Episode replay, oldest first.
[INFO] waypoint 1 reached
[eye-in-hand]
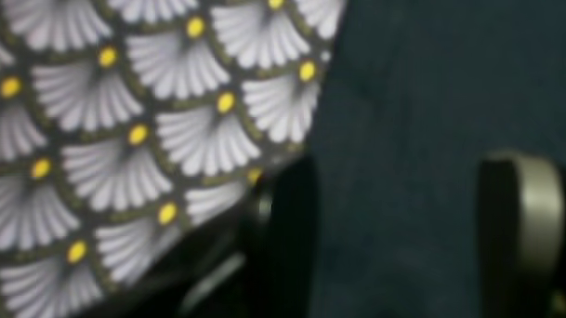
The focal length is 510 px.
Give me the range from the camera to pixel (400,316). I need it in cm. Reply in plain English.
Around 15.1 cm.
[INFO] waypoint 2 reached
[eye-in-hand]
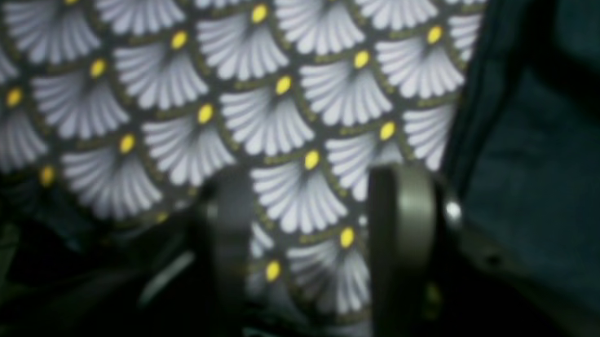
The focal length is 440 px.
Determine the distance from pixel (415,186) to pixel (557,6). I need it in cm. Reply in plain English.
Roughly 10.8 cm in a straight line.
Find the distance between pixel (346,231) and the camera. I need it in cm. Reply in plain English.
About 14.5 cm from the camera.
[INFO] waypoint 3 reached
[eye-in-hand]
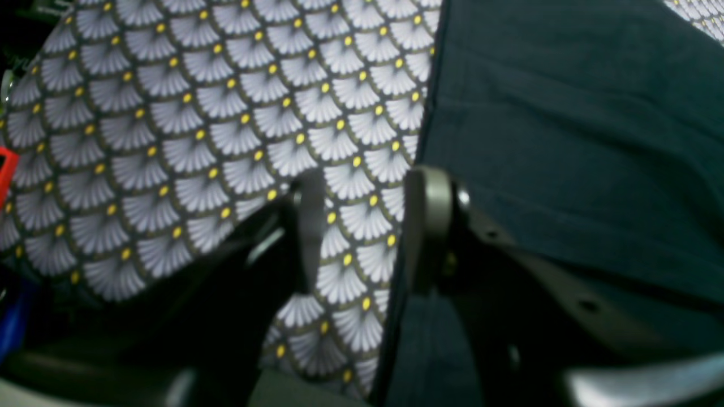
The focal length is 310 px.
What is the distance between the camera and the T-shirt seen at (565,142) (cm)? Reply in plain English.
Estimated at 21.6 cm.
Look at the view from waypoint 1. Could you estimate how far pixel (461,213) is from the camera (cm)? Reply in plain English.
That's 15.8 cm.
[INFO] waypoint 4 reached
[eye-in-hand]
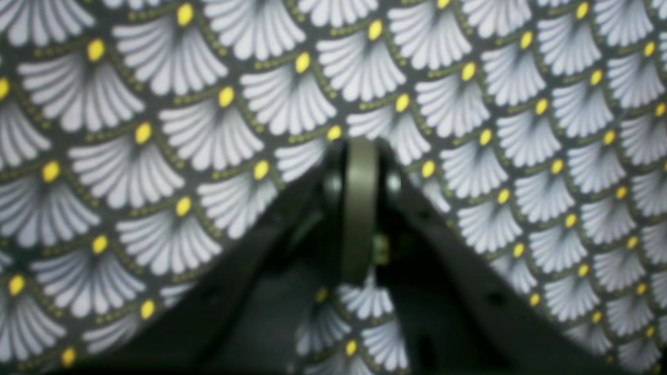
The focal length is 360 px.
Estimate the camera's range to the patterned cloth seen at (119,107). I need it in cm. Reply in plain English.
The camera is 11.4 cm from the patterned cloth seen at (119,107).
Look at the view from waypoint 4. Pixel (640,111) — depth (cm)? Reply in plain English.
It's roughly 14.8 cm from the lens.
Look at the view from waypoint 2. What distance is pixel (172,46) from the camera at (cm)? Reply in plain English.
Its depth is about 15.7 cm.
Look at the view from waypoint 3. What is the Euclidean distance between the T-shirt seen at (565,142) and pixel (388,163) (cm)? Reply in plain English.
12.9 cm or so.
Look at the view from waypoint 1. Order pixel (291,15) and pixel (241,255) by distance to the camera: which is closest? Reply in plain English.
Looks like pixel (241,255).
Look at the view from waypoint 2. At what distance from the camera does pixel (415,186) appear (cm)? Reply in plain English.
That's 9.1 cm.
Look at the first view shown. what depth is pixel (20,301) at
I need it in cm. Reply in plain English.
Pixel (20,301) sits about 16.3 cm away.
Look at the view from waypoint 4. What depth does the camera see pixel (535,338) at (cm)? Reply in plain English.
It's roughly 5.3 cm from the lens.
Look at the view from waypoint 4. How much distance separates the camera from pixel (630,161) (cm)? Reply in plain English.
15.1 cm or so.
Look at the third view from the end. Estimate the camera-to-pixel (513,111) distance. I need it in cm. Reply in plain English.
Looks like 14.7 cm.
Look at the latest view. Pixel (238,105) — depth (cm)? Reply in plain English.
Maybe 12.0 cm.
